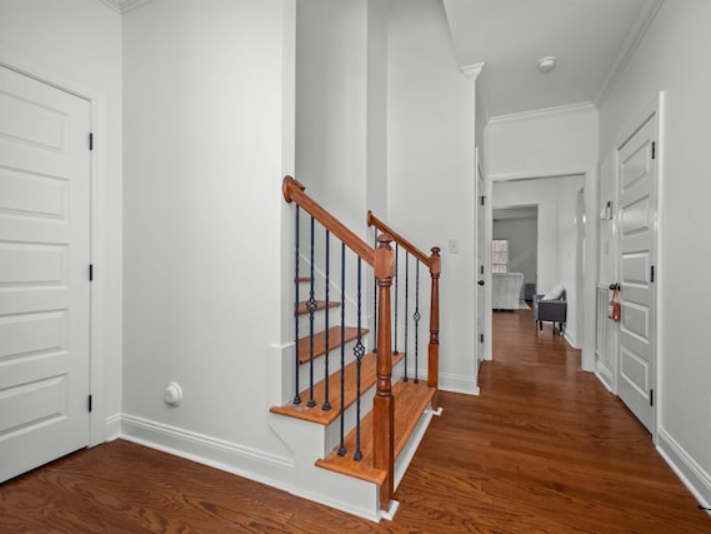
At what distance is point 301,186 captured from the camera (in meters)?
1.69

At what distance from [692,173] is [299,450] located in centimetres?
226

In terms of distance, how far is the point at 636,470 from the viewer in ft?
6.05

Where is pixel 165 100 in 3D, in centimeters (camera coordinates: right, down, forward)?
(-102, -89, 193)

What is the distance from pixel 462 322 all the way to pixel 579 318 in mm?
2248

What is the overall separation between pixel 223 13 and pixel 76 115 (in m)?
0.94

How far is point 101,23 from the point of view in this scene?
1.98m

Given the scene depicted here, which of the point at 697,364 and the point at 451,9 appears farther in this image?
the point at 451,9

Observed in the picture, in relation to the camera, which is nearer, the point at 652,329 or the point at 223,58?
the point at 223,58

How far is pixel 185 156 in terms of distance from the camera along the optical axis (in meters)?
1.87

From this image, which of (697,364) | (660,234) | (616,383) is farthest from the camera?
(616,383)

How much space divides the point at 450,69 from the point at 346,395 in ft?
8.54

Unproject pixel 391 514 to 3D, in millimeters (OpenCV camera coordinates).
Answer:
(144, 988, 1460)

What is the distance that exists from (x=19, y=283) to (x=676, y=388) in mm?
3298

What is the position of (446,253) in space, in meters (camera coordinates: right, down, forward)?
(0.75, -0.11, 3.02)

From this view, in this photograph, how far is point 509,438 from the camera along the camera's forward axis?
2.15 metres

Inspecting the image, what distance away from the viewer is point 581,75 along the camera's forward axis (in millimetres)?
2998

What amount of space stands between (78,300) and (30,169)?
2.22 feet

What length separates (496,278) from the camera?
7636 millimetres

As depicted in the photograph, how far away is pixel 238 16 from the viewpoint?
5.61ft

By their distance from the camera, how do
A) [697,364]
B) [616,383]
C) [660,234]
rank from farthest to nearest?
[616,383], [660,234], [697,364]

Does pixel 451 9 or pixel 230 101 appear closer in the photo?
pixel 230 101

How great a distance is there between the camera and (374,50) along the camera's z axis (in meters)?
2.59
